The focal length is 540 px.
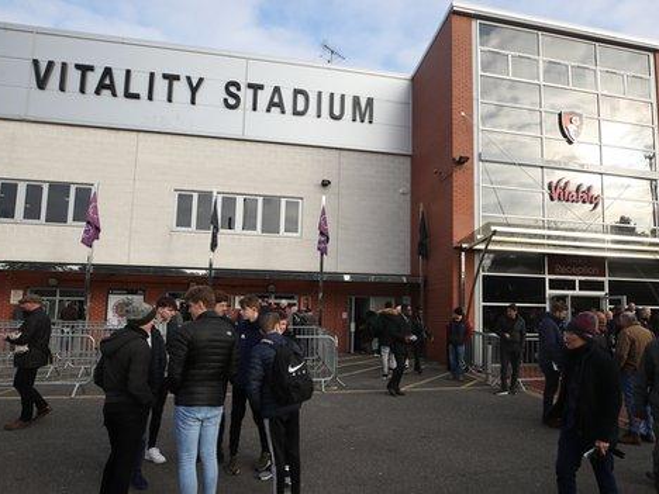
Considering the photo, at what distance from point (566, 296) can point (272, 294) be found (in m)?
9.46

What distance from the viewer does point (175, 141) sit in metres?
18.2

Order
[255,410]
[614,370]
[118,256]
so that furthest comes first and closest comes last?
[118,256] → [255,410] → [614,370]

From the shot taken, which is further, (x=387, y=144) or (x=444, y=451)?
(x=387, y=144)

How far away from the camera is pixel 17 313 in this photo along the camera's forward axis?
1428cm

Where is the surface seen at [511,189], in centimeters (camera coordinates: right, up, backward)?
(552, 175, -1602)

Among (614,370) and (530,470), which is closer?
(614,370)

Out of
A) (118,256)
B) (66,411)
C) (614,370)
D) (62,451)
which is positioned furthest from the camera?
(118,256)

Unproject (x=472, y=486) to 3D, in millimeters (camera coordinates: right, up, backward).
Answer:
(1405, -2351, -5216)

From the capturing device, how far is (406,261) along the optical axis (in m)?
18.8

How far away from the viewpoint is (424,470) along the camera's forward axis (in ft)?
18.6

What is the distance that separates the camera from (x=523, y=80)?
16588mm

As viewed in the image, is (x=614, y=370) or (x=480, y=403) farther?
(x=480, y=403)

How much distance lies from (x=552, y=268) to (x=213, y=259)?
10717 mm

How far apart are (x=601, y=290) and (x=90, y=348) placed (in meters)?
14.2

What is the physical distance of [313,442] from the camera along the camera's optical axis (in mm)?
6759

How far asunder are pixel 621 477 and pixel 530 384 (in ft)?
19.4

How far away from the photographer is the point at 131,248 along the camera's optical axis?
1744 centimetres

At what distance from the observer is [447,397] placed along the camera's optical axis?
10031mm

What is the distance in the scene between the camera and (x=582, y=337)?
14.1 ft

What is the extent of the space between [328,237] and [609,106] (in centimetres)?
1009

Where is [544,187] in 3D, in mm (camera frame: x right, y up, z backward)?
(6591, 1815, -16189)

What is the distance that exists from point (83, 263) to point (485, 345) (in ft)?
39.3
